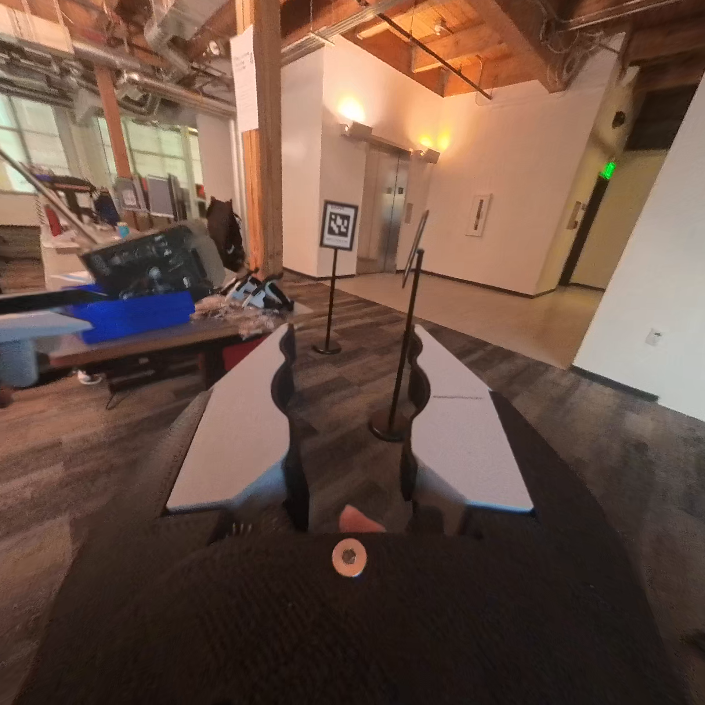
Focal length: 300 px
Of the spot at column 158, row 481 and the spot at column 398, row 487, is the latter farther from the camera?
yes
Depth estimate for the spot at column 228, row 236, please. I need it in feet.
8.0
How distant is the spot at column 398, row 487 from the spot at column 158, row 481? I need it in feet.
4.7
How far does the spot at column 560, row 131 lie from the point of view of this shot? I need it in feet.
14.2
